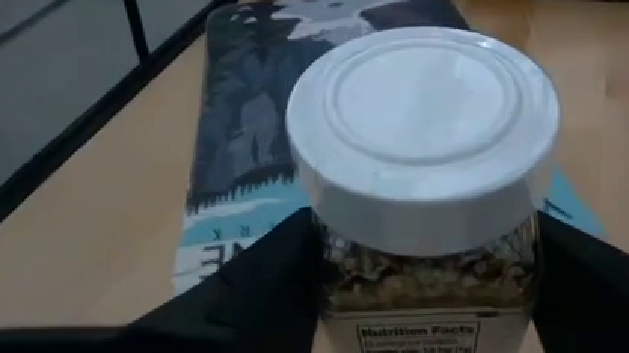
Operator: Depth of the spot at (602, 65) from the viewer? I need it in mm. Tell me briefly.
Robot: It's roughly 234 millimetres from the lens.
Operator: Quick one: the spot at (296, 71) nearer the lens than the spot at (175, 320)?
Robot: nope
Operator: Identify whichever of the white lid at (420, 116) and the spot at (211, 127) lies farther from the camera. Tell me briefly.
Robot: The spot at (211, 127) lies farther out.
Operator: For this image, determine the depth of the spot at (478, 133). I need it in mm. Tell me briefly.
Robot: Somewhere near 65 millimetres.
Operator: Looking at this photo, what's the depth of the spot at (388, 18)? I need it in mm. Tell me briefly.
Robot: Approximately 289 millimetres.
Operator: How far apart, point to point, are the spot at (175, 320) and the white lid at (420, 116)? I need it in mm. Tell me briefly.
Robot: Looks like 42 millimetres.
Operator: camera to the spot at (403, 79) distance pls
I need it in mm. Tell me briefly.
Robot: Around 74 millimetres.
